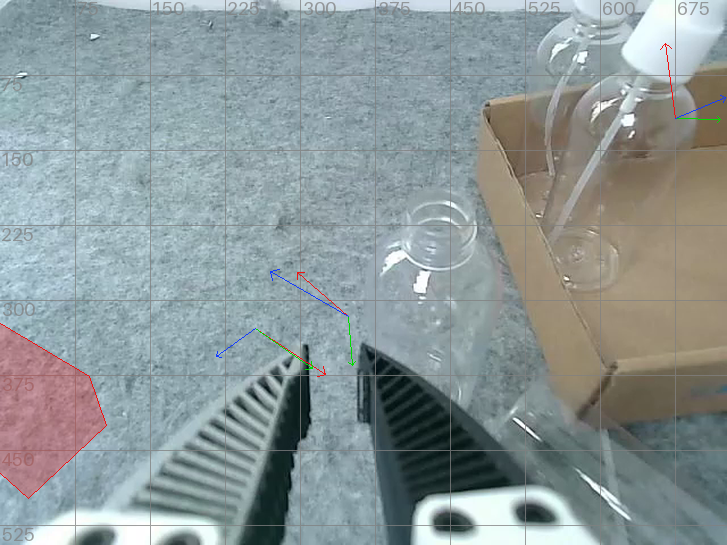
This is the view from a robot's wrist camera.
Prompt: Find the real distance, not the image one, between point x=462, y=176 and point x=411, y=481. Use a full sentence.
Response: The vector from point x=462, y=176 to point x=411, y=481 has a length of 9.3 inches.

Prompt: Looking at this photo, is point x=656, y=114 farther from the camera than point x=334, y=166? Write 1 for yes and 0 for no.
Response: 0

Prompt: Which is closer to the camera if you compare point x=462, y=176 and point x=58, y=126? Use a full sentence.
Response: Of point x=462, y=176 and point x=58, y=126, the camera is closer to point x=462, y=176.

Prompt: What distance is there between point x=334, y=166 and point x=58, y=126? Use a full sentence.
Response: The distance separating point x=334, y=166 and point x=58, y=126 is roughly 7.8 inches.

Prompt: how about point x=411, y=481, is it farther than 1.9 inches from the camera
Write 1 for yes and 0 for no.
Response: 1

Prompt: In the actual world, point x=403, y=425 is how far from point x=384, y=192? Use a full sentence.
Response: A straight line from point x=403, y=425 to point x=384, y=192 would be 8.1 inches long.

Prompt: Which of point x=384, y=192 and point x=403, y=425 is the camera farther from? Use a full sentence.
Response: Between point x=403, y=425 and point x=384, y=192, the one that lies farther from the camera is point x=384, y=192.

